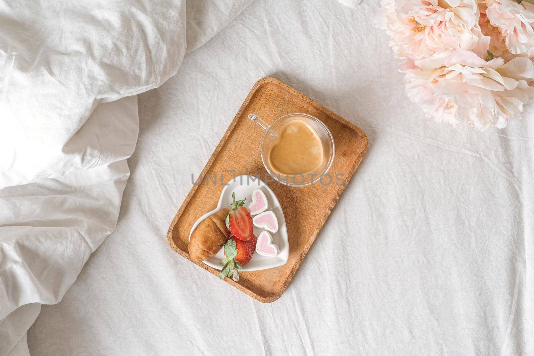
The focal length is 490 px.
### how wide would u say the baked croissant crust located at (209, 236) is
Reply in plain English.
Best guess: 43mm.

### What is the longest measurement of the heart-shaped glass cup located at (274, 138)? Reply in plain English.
I'd say 136mm.

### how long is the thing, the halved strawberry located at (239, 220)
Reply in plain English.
I'd guess 63mm.

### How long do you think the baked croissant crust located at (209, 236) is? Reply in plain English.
I'd put the baked croissant crust located at (209, 236) at 81mm.

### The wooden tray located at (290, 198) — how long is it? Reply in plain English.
My estimate is 275mm.

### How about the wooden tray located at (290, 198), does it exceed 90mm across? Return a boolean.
True

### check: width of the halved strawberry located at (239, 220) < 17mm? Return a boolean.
False

